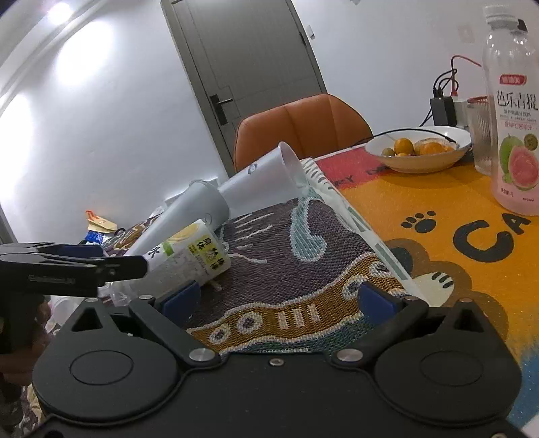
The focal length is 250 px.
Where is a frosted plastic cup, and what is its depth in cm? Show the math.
Location: (274, 180)
Edges: (254, 162), (271, 206)
Apparent span = √((271 − 254)² + (206 − 162)²) = 47 px
Physical span ≈ 6.8 cm
Distance from the camera = focal length × physical span / apparent span = 250 × 6.8 / 47 = 36.2 cm
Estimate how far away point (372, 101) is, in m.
1.063
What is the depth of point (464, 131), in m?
0.329
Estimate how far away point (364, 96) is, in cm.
111.5
